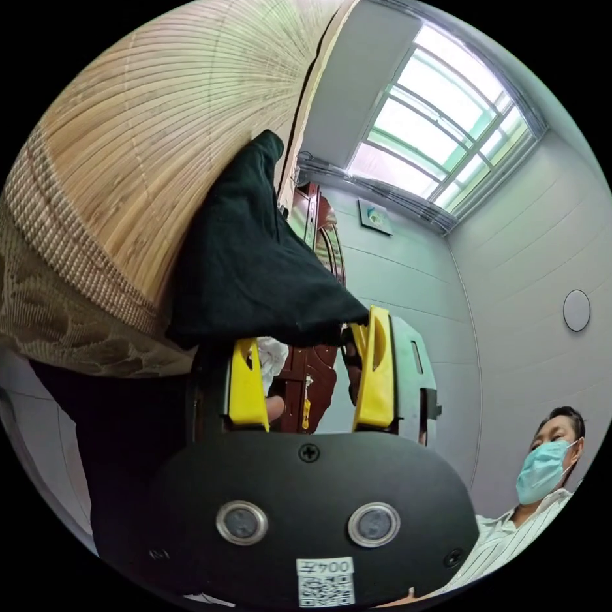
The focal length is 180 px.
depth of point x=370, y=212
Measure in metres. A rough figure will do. I'd say 2.45 metres.
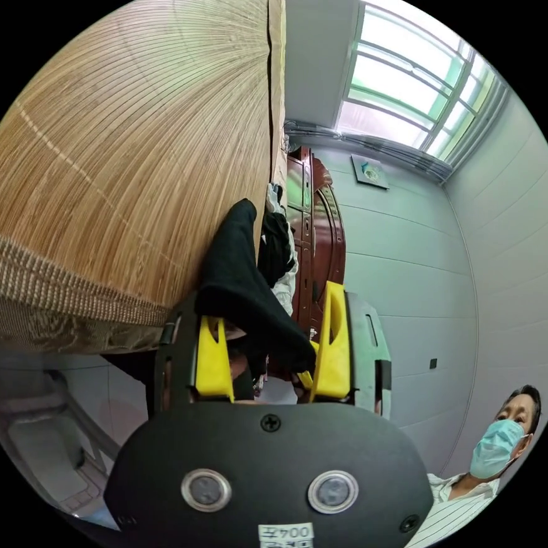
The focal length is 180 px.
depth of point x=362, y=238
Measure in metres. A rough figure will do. I'd say 1.88 metres.
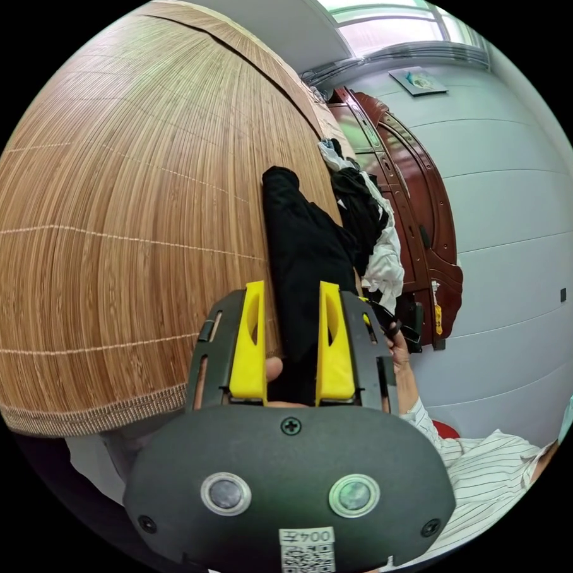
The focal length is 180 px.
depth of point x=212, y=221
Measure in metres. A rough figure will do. I'd say 0.17 metres.
